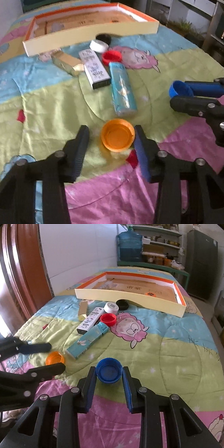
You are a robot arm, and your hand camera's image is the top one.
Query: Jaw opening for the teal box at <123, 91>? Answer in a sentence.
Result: The physical width of the teal box at <123, 91> comes out to 23 millimetres.
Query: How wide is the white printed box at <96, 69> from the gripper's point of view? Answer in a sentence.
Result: Width-wise, the white printed box at <96, 69> comes in at 26 millimetres.
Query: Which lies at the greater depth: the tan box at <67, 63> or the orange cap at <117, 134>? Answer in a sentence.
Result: Given the tan box at <67, 63> and the orange cap at <117, 134>, the farther one from the lens is the tan box.
